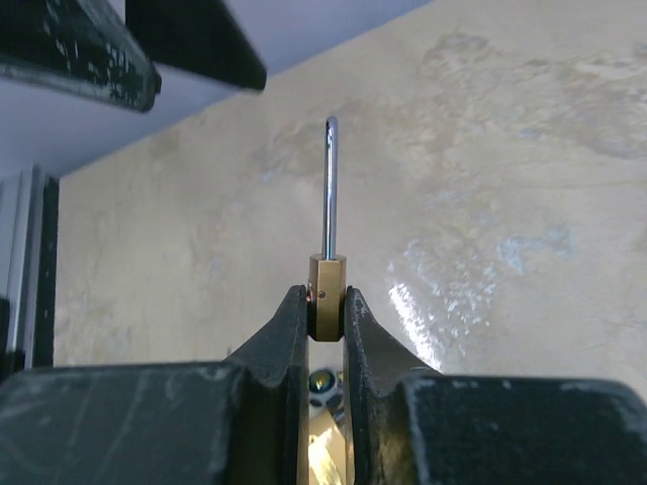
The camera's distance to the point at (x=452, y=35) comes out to 45.5 cm.
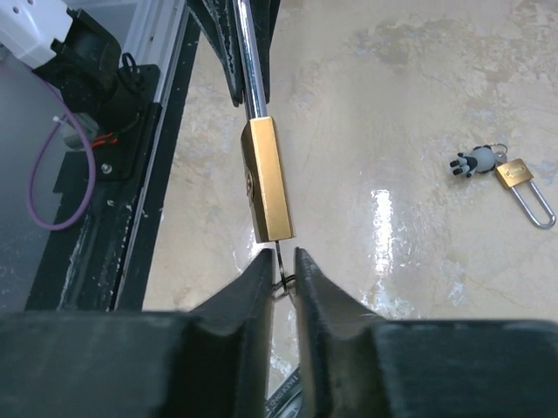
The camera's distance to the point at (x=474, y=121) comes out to 41.3 cm.
